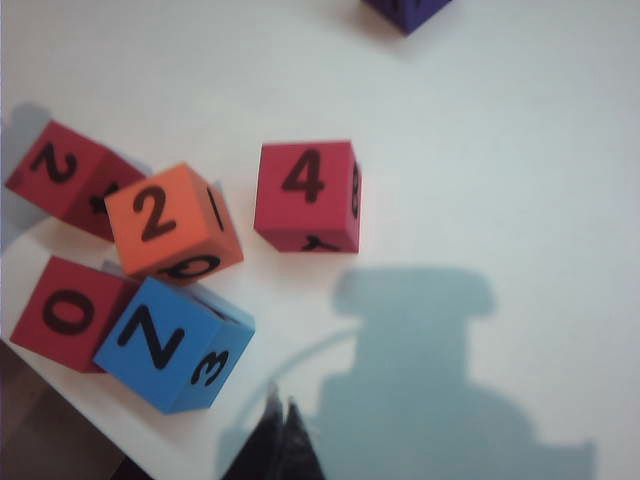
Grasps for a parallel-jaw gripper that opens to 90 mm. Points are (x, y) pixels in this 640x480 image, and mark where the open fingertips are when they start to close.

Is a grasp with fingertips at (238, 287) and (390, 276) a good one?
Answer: No

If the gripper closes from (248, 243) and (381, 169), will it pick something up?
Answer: Yes

